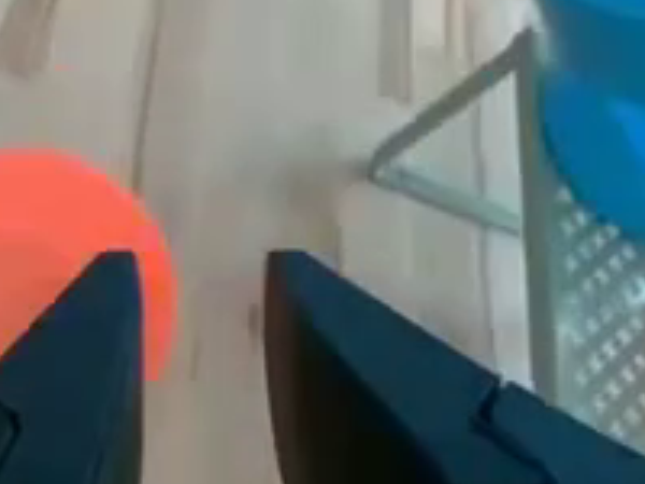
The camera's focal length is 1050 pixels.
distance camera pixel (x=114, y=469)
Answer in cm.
7.6 centimeters
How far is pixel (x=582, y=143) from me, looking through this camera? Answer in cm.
43.0 centimeters
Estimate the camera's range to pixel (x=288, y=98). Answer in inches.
23.4 inches
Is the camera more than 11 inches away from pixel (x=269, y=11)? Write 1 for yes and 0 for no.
1
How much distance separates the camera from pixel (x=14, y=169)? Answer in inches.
17.2 inches
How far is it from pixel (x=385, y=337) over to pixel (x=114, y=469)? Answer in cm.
2.5 centimeters
